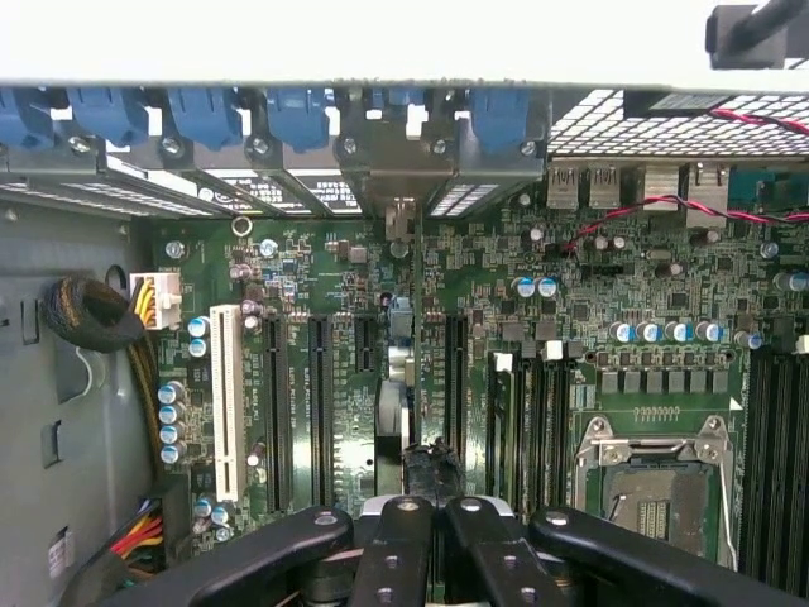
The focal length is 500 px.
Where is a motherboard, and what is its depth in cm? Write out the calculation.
Location: (574, 363)
Endpoints: (161, 362), (755, 380)
Span in the image = √((755 − 161)² + (380 − 362)²) = 594 px
Physical span ≈ 27.5 cm
Distance from the camera = focal length × physical span / span in the image = 500 × 27.5 / 594 = 23.1 cm
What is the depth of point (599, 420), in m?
0.231
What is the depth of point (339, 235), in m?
0.223
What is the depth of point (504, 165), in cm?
11.5
